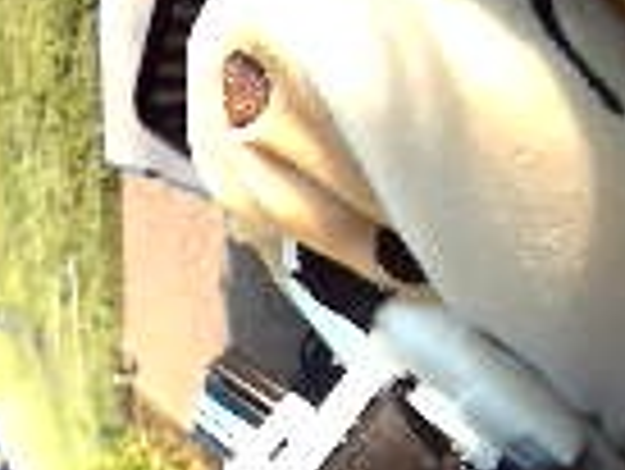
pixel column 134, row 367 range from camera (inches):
71.0
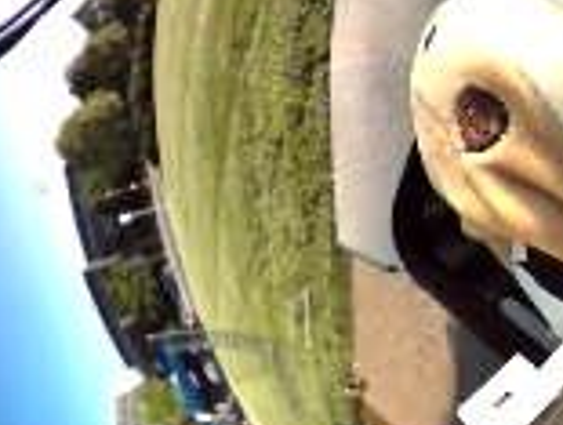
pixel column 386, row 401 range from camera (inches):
54.8
